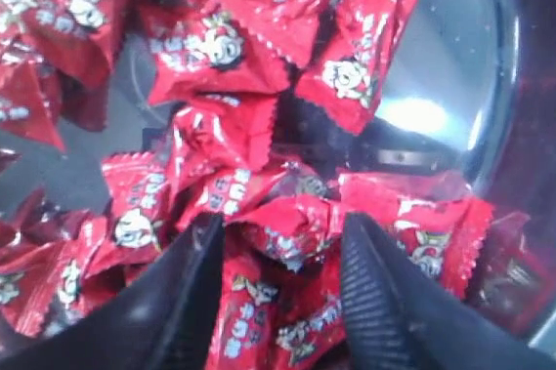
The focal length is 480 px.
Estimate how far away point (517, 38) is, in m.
0.14
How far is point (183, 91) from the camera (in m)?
0.13
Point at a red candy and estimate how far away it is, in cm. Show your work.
Location: (288, 236)
Edge pixels: (260, 250), (330, 200)
Apparent size = √((330 - 260)² + (250 - 200)²) = 86 px
Physical size ≈ 2.4 cm
Depth = focal length · physical size / apparent size = 480 · 2.4 / 86 = 13.4 cm
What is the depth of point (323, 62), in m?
0.13
